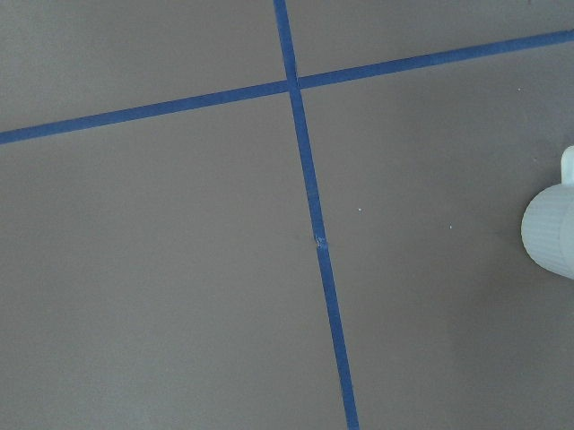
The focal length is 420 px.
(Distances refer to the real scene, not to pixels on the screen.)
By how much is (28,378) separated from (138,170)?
0.210 meters

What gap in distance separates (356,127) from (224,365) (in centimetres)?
23.7

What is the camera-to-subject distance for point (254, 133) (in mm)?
356

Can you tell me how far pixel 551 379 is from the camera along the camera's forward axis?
36.7 centimetres

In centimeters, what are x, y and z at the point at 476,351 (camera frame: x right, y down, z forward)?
(16.6, 11.8, 36.6)

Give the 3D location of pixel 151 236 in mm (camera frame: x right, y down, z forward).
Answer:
(-118, 17, 361)

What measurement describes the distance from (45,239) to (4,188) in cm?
5.6

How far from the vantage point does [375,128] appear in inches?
13.98

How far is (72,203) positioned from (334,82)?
0.248m

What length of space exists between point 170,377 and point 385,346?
0.625ft

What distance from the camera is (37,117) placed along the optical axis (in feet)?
1.167

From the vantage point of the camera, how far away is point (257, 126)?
13.99 inches

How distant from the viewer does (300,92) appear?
0.354m

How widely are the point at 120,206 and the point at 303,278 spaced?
170 millimetres

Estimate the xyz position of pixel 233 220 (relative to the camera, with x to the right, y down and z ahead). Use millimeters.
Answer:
(-46, 3, 360)

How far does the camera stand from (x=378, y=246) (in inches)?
14.21

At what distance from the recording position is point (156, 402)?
369mm

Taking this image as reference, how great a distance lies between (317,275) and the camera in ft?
1.188
